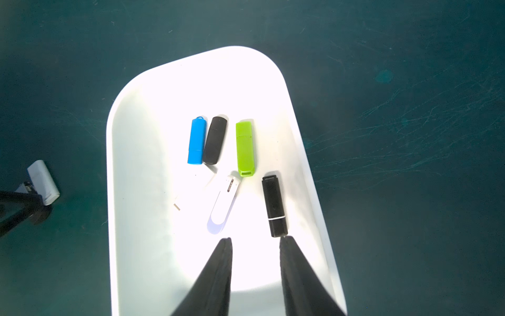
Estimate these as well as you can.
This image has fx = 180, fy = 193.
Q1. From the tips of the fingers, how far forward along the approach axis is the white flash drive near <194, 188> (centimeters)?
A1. 10.6

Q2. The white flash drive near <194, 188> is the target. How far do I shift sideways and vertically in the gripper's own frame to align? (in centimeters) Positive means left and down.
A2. [6.9, 4.1]

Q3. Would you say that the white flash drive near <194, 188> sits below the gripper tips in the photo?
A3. no

